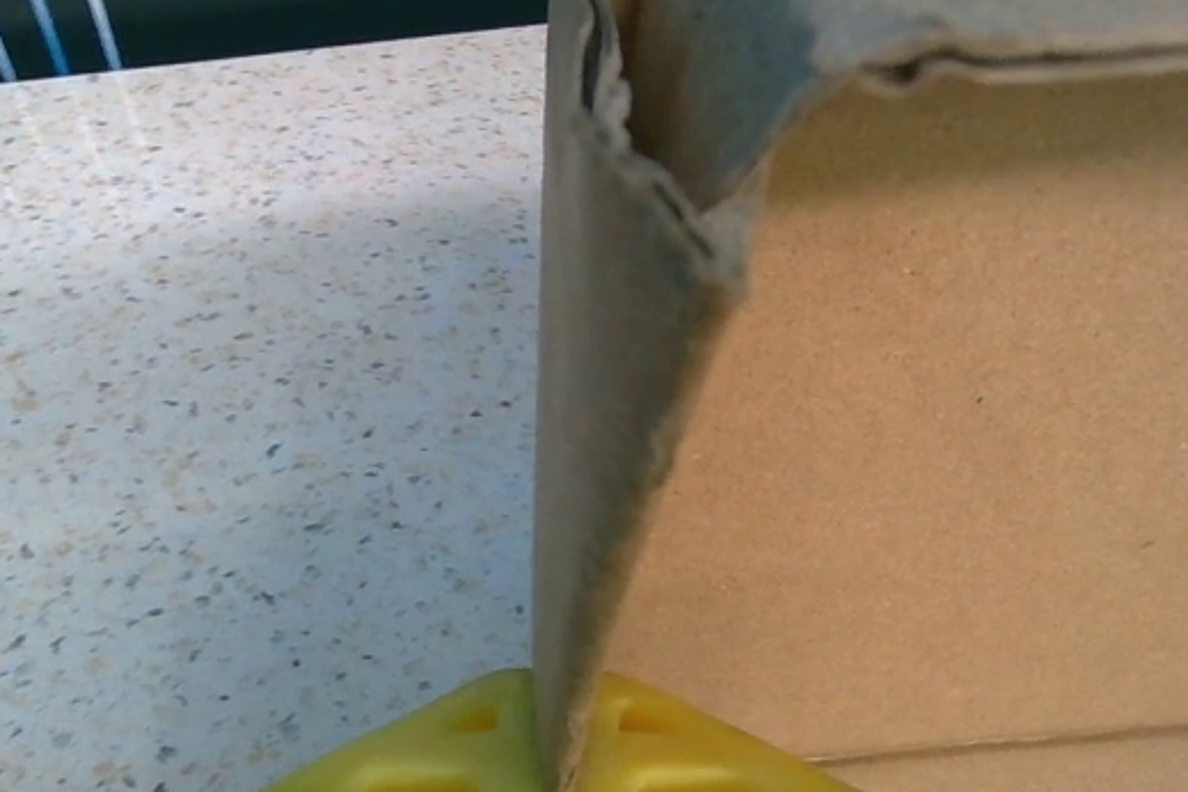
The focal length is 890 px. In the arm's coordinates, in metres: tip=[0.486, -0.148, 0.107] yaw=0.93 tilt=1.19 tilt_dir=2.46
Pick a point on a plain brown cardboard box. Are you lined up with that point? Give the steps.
Plain brown cardboard box: pixel (909, 390)
Where the gripper would land if lowered vertically: (559, 728)
Error right in the picture ≈ 0.045 m
Error up in the picture ≈ 0.042 m
Picture right, in the arm's axes = (cos(yaw), sin(yaw)) = (cos(0.93), sin(0.93)) = (0.598, 0.802)
Picture up, in the arm's axes = (-sin(yaw), cos(yaw)) = (-0.802, 0.598)
Move = error right × picture right + error up × picture up = 0.045 × (0.598, 0.802) + 0.042 × (-0.802, 0.598) = (-0.007, 0.061) m
New position = tip + move = (0.486, -0.148) + (-0.007, 0.061) = (0.479, -0.087) m
Distance to move = √((-0.007)² + 0.061²) = 0.061 m
Lined up (within 0.02 m)? 0.061 ≥ 0.02, so no
